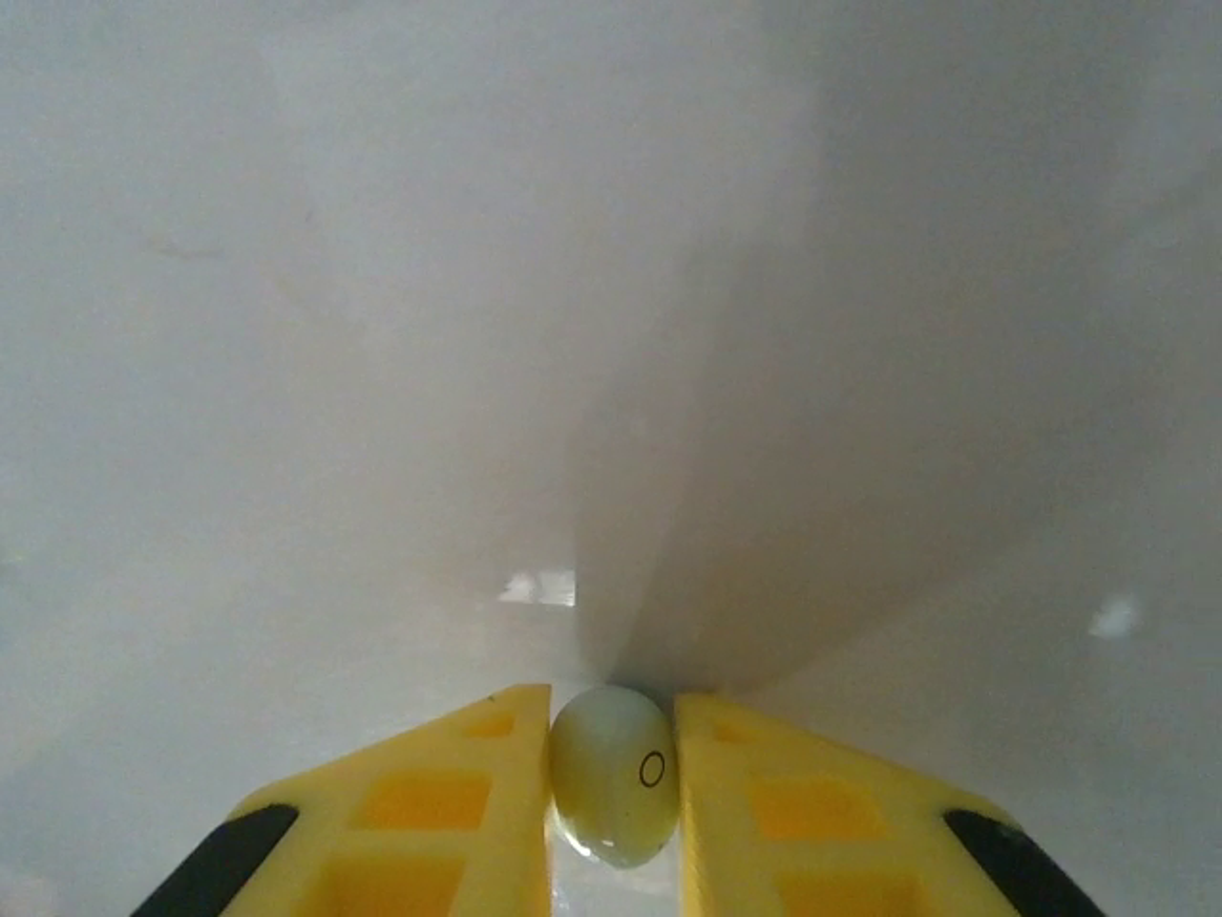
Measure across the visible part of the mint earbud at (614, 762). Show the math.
Actual span ≈ 2.0 cm
Opposite edges: (614, 686), (614, 866)
Span in the image = 866 − 686 = 180 px
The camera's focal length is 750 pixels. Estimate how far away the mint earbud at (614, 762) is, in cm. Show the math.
Depth = focal length × actual span ÷ span in the image = 750 × 2.0 ÷ 180 = 8.3 cm
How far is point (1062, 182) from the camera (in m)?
0.055
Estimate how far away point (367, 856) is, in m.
0.058
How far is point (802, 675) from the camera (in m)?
0.084
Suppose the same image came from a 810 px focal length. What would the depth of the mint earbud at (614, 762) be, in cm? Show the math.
Depth = focal length × actual span ÷ span in the image = 810 × 2.0 ÷ 180 = 9.0 cm
